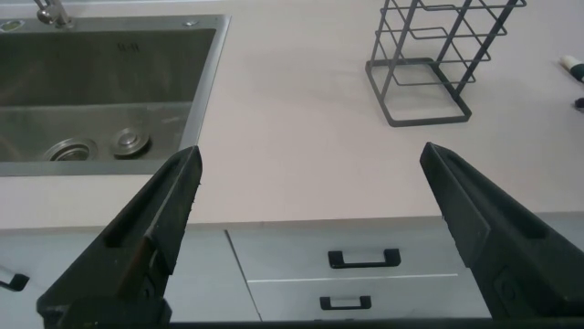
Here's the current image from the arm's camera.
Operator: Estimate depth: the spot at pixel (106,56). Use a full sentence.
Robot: From the viewpoint of this photo, the spot at pixel (106,56) is 0.658 m away.
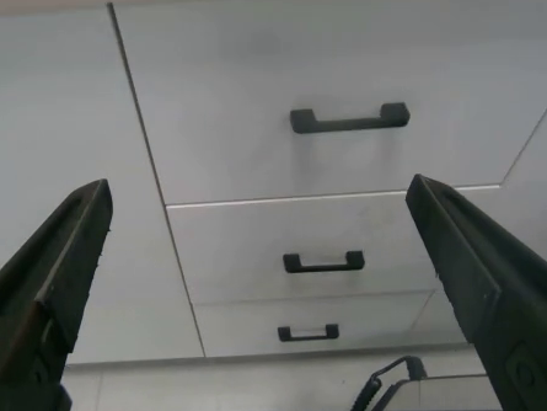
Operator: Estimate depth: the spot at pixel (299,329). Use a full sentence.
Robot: From the viewpoint of this photo, the spot at pixel (299,329) is 0.718 m away.
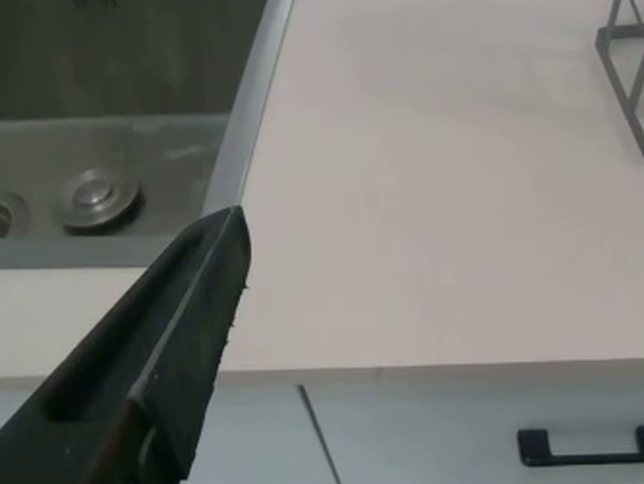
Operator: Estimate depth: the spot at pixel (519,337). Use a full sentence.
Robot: From the viewpoint of this photo, the spot at pixel (519,337) is 0.328 m away.
